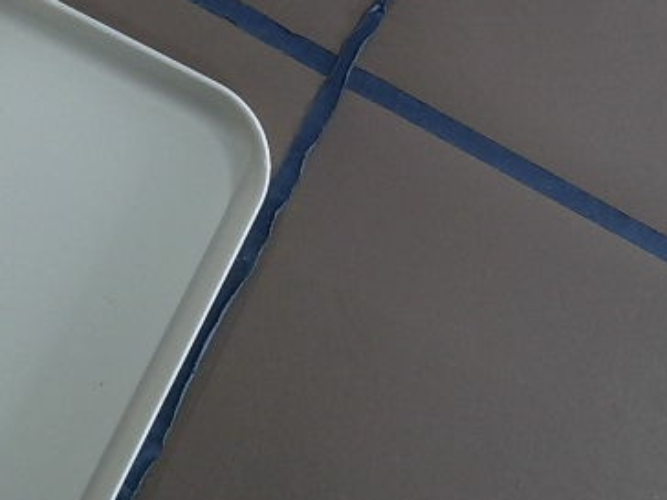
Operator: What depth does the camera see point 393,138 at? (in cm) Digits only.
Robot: 34.6
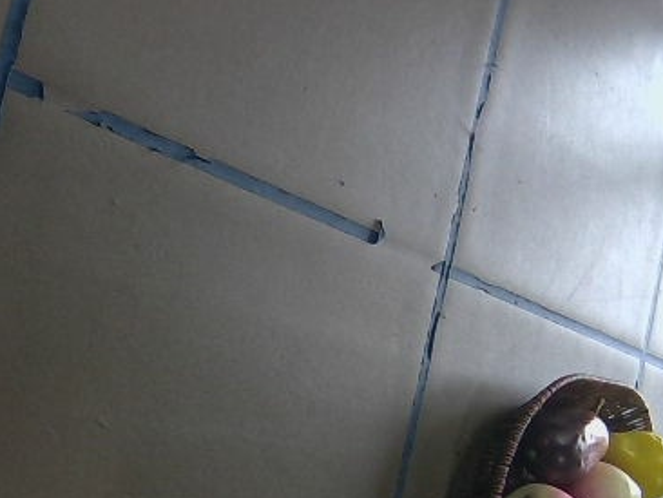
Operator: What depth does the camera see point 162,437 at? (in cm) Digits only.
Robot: 48.8
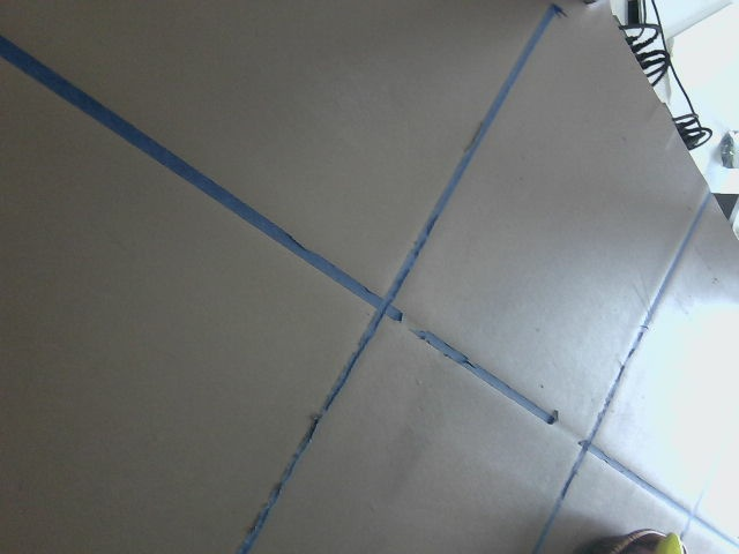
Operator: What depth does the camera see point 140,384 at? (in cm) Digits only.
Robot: 36.5
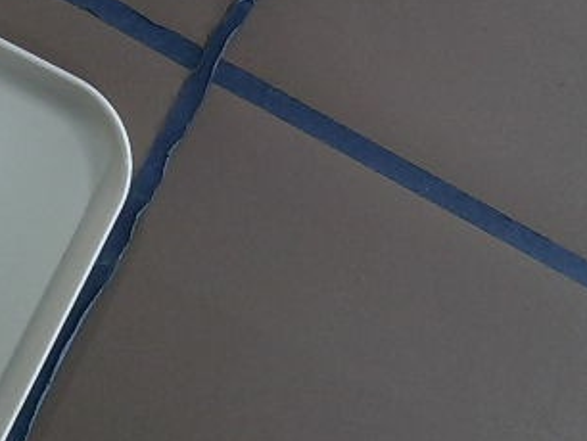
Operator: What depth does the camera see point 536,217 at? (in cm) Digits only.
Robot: 37.6
